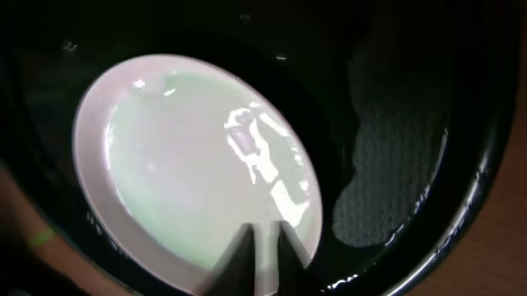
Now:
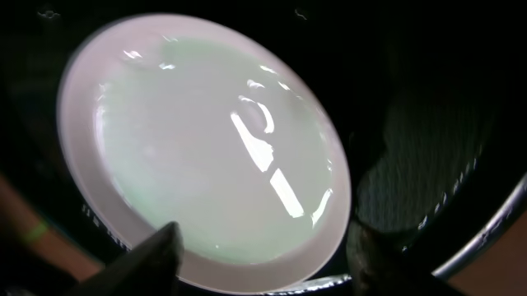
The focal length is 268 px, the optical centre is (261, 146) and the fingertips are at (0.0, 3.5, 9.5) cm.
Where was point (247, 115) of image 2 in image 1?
[237, 137]
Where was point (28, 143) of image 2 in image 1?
[42, 152]
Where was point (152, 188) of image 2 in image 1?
[153, 199]
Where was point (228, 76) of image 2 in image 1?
[218, 105]
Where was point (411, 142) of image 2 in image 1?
[377, 167]
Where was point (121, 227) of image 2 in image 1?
[120, 235]
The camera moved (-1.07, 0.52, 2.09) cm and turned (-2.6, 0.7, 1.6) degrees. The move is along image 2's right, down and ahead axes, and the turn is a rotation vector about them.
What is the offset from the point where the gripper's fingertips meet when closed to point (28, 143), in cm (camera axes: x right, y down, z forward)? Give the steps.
In image 1: (42, 152)
Lens distortion: small
With the camera's turn undone = (42, 152) rotated by (2.6, -0.7, -1.6) degrees = (37, 146)
Shift in x = 37 - 28 = 9 px, too small to triangulate
Estimated depth ≈ 22.7 cm
Right of the camera ≈ -20.0 cm
Down from the camera ≈ -0.3 cm
Offset = (right, down, depth) - fingertips = (-20.0, -0.3, 22.7) - (0.0, 3.5, 9.5) = (-20.0, -3.8, 13.2) cm
Between the fingers? no
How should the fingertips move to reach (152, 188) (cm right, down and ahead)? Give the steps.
In image 1: (153, 199)
Lens distortion: small
With the camera's turn undone = (153, 199) rotated by (2.6, -0.7, -1.6) degrees = (151, 190)
Shift in y = 190 - 188 = 2 px, too small to triangulate
Estimated depth ≈ 19.8 cm
Right of the camera = (x - centre x) · depth / focal length = (152 - 261) · 19.8 / 268 = -8.1 cm
Down from the camera = (y - centre y) · depth / focal length = (188 - 146) · 19.8 / 268 = 3.1 cm
Offset = (right, down, depth) - fingertips = (-8.1, 3.1, 19.8) - (0.0, 3.5, 9.5) = (-8.1, -0.4, 10.3) cm
Between the fingers? no
